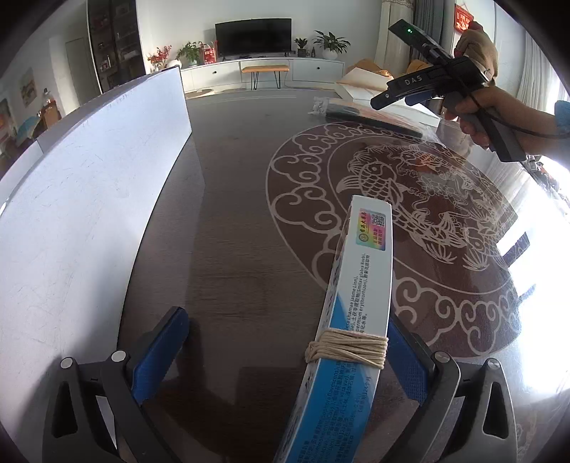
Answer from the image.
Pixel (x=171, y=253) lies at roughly 13.3 centimetres from the camera.
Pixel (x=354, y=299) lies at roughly 8.1 centimetres from the camera.
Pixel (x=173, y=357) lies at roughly 8.4 centimetres from the camera.
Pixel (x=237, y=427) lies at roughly 7.6 centimetres from the camera.
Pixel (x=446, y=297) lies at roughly 10.9 centimetres from the camera.
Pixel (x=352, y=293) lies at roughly 8.3 centimetres from the camera.
